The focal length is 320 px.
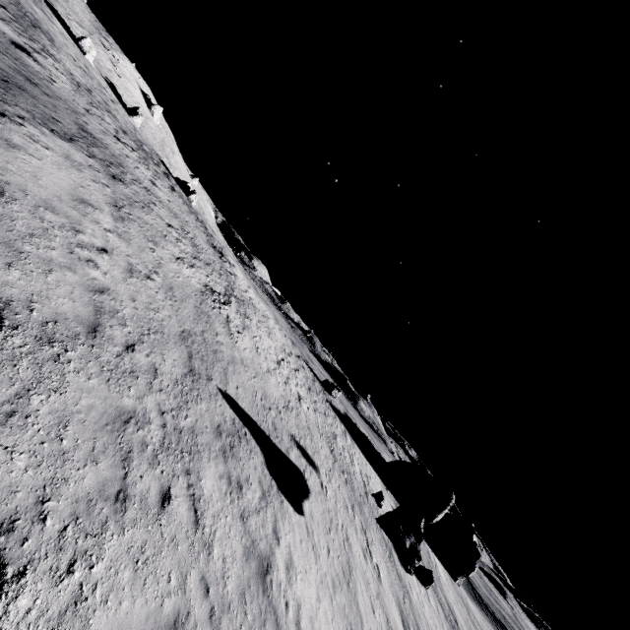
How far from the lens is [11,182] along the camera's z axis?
830 cm

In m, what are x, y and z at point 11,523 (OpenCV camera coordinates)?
(-4.15, 2.85, 4.31)

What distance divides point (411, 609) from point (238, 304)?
2348 cm

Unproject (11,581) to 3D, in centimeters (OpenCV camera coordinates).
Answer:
(-384, 337, 399)

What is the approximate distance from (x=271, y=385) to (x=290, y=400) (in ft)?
9.53

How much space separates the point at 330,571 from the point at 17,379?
13.0m

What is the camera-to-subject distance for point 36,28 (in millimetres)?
18953

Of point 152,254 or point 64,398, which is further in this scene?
point 152,254

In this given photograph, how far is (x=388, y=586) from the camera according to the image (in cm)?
1858

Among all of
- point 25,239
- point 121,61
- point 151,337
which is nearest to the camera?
point 25,239

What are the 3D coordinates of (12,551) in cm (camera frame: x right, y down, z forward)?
(-399, 312, 415)

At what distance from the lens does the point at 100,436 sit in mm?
6387

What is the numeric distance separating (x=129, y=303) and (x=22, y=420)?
5.56 m

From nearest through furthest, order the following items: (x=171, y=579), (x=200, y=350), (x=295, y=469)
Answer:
(x=171, y=579)
(x=200, y=350)
(x=295, y=469)

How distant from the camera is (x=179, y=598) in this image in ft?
19.6

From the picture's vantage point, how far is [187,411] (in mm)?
9820

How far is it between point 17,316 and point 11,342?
27.4 inches

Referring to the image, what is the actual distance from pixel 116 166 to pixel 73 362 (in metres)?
13.6

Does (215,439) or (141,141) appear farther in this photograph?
(141,141)

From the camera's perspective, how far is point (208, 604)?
6500mm

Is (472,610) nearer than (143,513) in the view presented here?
No

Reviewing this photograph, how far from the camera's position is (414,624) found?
19.5 m

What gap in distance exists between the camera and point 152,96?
249ft
